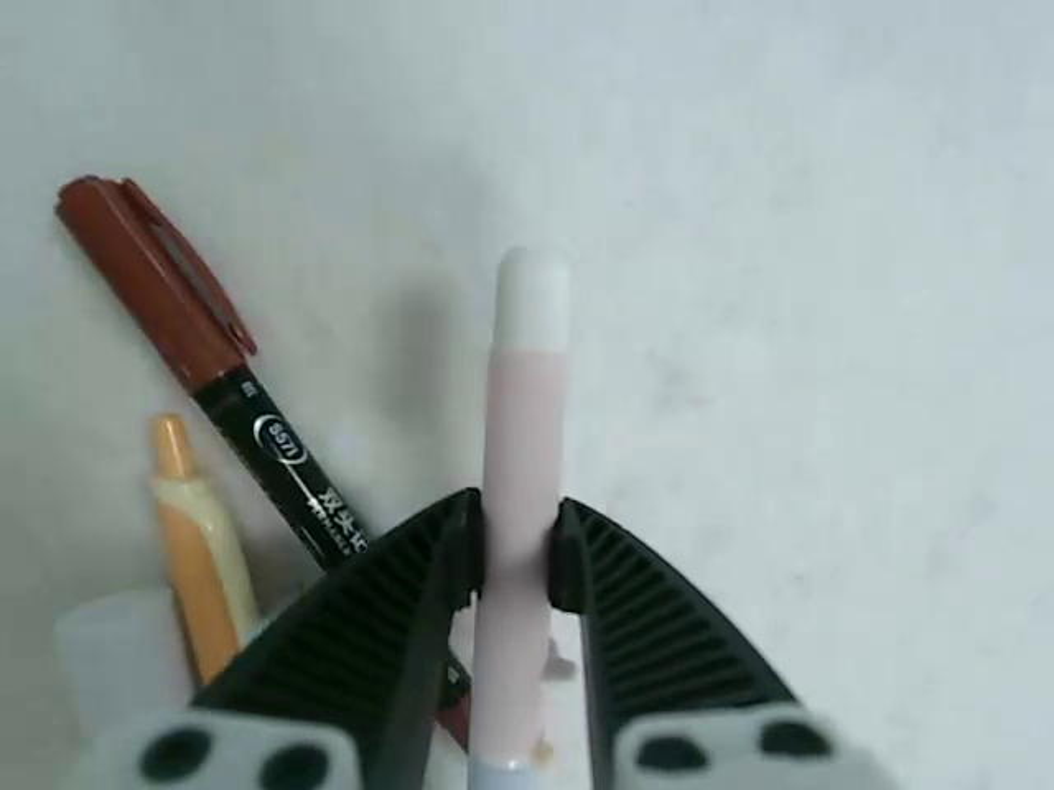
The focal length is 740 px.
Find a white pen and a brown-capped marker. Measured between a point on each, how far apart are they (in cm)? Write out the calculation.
White pen: at (529, 377), depth ≈ 12.2 cm
Brown-capped marker: at (155, 282), depth ≈ 13.2 cm
Gap in the image plane ≈ 6.9 cm
Depth gap = 13.2 − 12.2 = 1.0 cm
Distance = √(gap in the image plane² + depth gap²) = √(6.9² + 1.0²) = 7.0 cm
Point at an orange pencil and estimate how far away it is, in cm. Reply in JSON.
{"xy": [196, 535], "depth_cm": 14.0}
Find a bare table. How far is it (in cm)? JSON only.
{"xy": [822, 247], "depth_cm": 14.5}
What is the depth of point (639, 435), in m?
0.148
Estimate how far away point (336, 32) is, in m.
0.134
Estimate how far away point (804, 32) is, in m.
0.138
